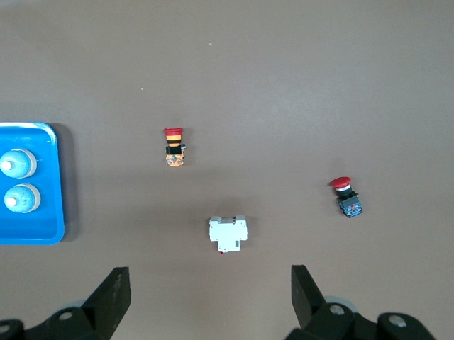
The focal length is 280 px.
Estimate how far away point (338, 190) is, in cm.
55.0
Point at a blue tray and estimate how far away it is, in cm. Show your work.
Position in the image: (38, 227)
Edge pixels: (32, 122), (32, 244)
Span in pixels = 244 − 122 = 122 px
True span ≈ 26.0 cm
Depth = focal length × true span ÷ span in pixels = 280 × 26.0 ÷ 122 = 59.7 cm
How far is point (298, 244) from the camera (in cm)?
59.5
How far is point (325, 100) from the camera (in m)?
0.551
